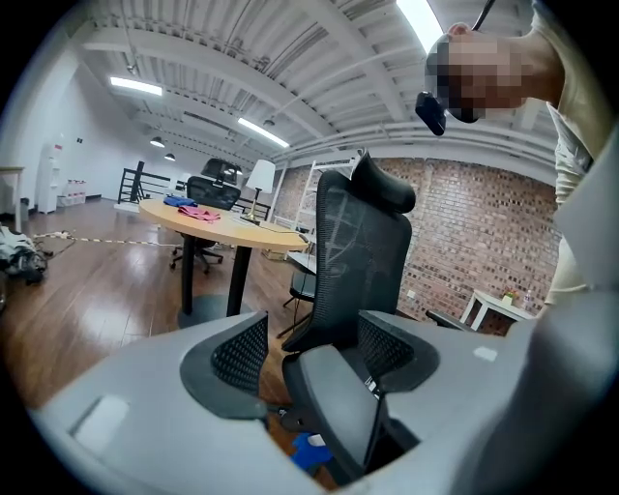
depth of pixel x=289, y=224
3.0 meters
How far into the scene is pixel x=303, y=175, counting from the camera?
3.8 meters
Need to know if pixel x=191, y=237 is further from the camera than pixel x=436, y=261. (Y/N)
N
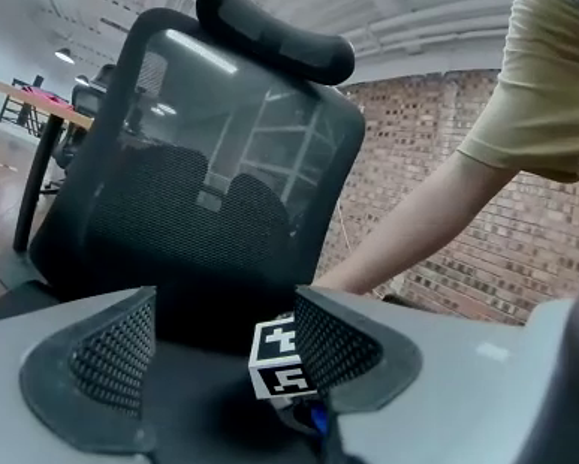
depth of pixel x=325, y=256
2.2 meters
How far into the scene is pixel x=365, y=196, counting from the camera?
2.0 meters
Need to know if pixel x=75, y=56 is further from the camera than pixel x=277, y=127. (Y/N)
Y
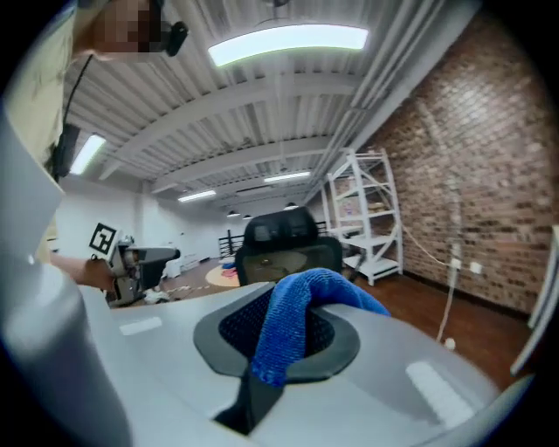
depth of pixel x=382, y=205
1.6 meters
How far into the scene is pixel x=252, y=163, counting from the camera?
2.8 meters
Need to know if pixel x=320, y=105 is further from the camera than pixel x=208, y=292. (Y/N)
N
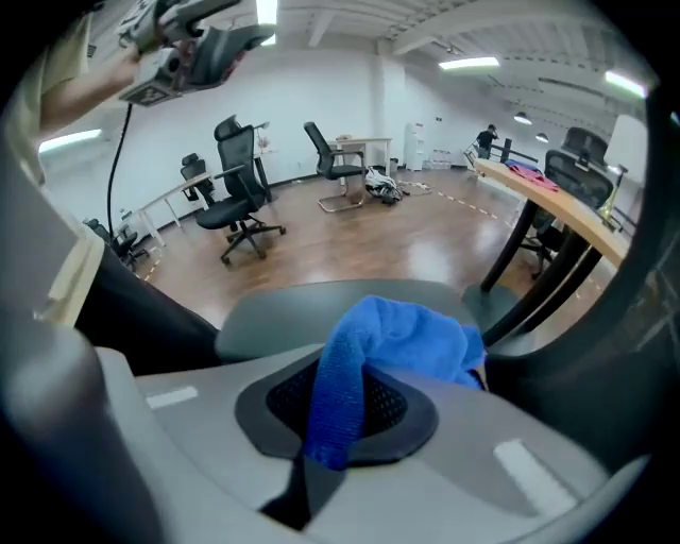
depth of pixel x=337, y=273
1.1 meters
How far into the scene is pixel x=380, y=188, counting from the camera?
1.9 meters
Need to know if pixel x=457, y=153 is further from the camera than pixel x=302, y=145. (Y/N)
Y
